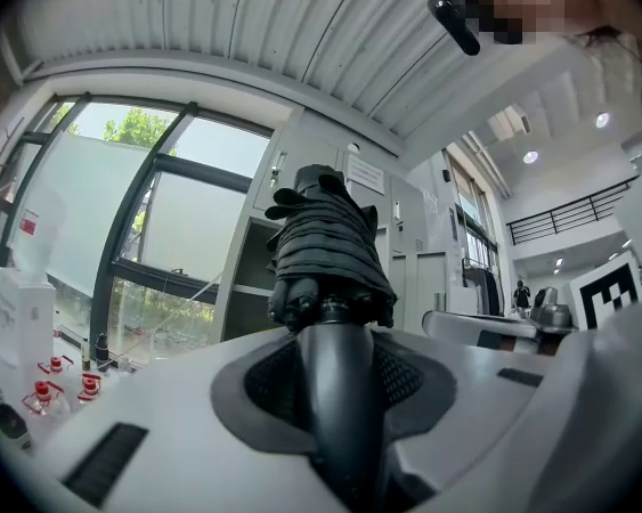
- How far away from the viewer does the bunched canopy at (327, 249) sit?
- approx. 0.098 m
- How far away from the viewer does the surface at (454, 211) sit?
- approx. 1.938 m
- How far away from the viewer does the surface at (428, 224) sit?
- approx. 0.991 m
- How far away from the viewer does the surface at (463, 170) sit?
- approx. 3.617 m
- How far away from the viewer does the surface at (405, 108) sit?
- approx. 1.187 m
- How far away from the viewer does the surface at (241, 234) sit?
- approx. 0.484 m
